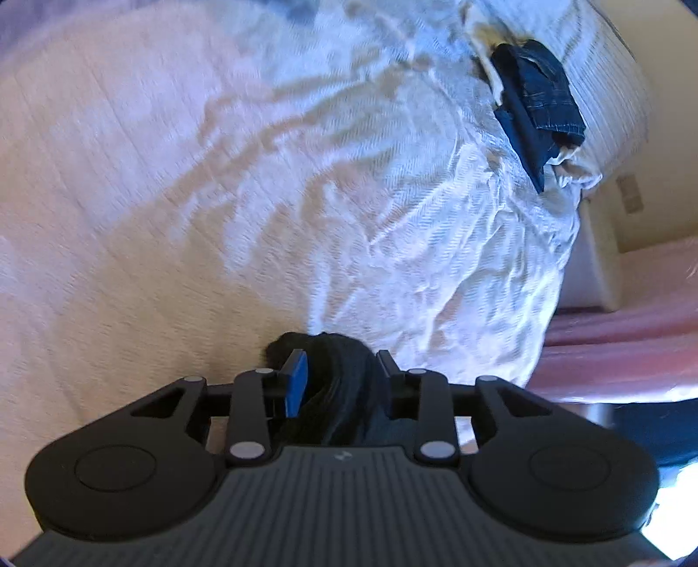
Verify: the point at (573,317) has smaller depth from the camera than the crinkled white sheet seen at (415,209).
No
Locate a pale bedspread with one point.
(130,217)
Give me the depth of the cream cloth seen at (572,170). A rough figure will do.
That's 22 inches.
